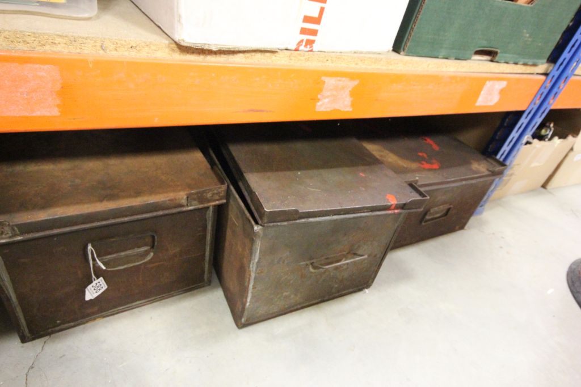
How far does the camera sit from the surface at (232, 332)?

97.5 centimetres

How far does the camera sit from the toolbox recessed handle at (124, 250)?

84.1 centimetres

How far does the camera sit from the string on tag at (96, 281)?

85.5 centimetres

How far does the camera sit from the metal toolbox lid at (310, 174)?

89.2 centimetres

